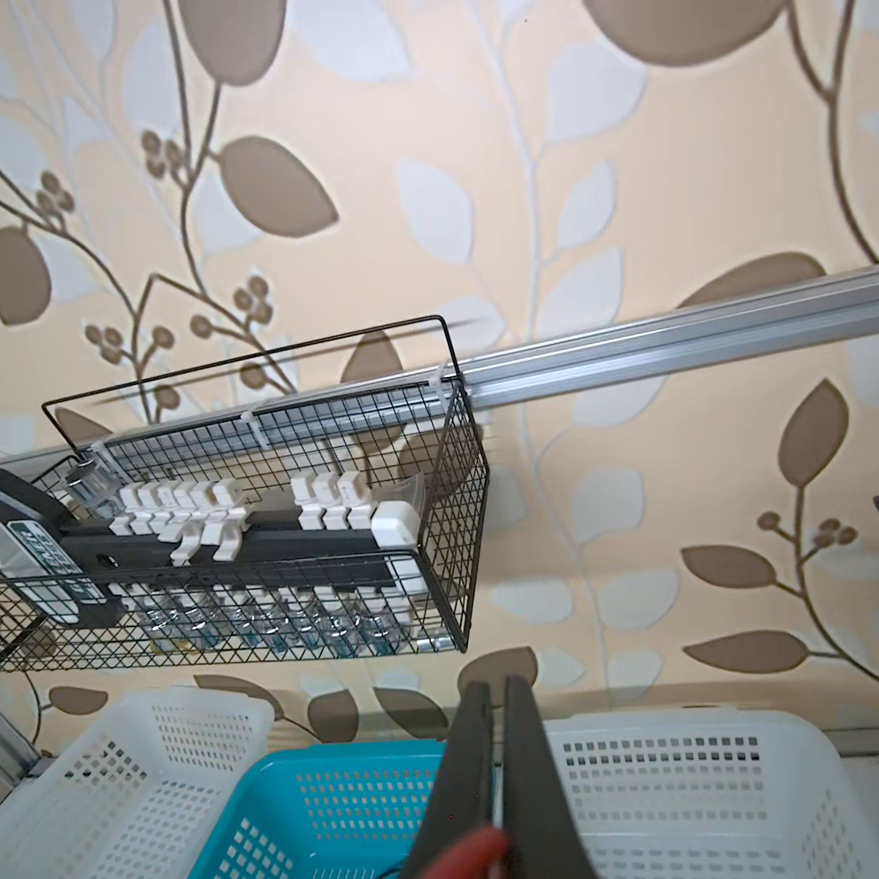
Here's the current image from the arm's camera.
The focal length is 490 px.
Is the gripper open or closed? closed or nearly closed
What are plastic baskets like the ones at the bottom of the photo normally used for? They are used for holding and sorting small items.
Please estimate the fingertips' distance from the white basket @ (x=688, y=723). 40.7 centimetres
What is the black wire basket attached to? the metal rail on the wall
